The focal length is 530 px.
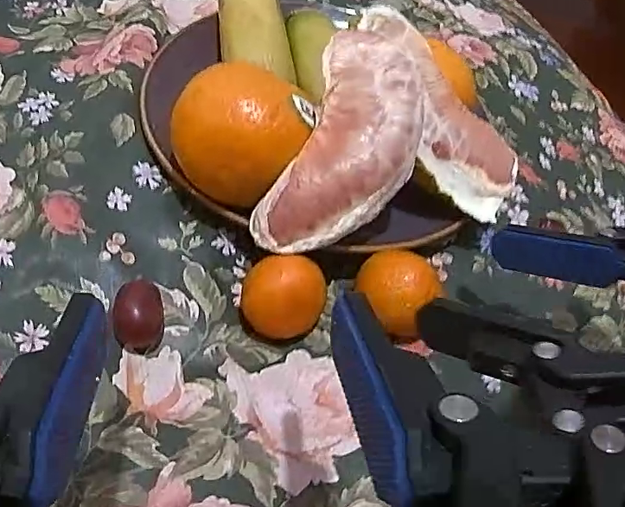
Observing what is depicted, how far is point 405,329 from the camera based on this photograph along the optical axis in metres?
0.208

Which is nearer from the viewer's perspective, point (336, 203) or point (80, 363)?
point (80, 363)

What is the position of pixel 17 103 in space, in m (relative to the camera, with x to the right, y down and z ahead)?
(-0.150, -0.075, 0.235)

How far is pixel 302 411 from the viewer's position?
0.620 feet

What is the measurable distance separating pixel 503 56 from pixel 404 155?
0.768ft

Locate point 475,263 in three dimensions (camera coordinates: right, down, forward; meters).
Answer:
(0.078, 0.007, 0.248)

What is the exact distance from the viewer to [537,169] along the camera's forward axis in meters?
0.309

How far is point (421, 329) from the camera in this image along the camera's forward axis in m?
0.173

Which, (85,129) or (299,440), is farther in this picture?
(85,129)

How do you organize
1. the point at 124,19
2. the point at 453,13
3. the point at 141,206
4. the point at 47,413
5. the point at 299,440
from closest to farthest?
the point at 47,413 → the point at 299,440 → the point at 141,206 → the point at 124,19 → the point at 453,13

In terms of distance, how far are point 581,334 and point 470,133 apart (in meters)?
0.115

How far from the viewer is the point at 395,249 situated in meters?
0.216

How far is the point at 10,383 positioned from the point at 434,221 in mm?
196

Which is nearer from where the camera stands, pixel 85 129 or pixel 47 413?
pixel 47 413

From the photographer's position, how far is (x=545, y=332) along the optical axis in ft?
0.466

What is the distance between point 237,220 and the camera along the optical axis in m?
0.215

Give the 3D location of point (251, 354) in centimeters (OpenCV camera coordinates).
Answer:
(-2.2, 3.9, 20.2)

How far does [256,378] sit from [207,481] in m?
0.045

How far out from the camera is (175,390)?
0.606 feet

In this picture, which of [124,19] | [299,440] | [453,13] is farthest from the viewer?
[453,13]

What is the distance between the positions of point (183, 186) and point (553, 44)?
1.324 ft

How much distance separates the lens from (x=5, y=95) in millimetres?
235

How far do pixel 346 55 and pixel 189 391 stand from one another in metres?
0.146
